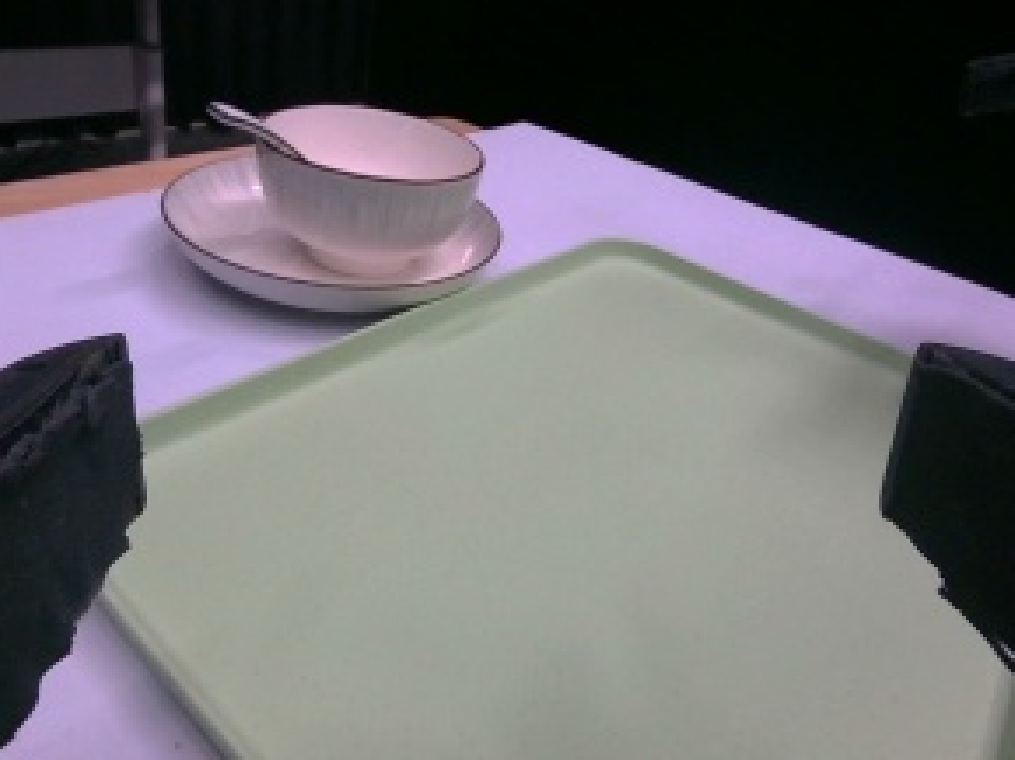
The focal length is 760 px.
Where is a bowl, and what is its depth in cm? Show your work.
Pixel: (372, 197)
Edges: (258, 164), (465, 216)
Span in the image = √((465 − 258)² + (216 − 164)²) = 213 px
Actual span ≈ 10.3 cm
Distance = focal length × actual span ÷ span in the image = 760 × 10.3 ÷ 213 = 36.8 cm
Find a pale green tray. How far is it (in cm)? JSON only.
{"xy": [516, 541], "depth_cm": 25.6}
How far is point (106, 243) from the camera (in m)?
0.404
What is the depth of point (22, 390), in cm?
6.8
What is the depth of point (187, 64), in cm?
228.4
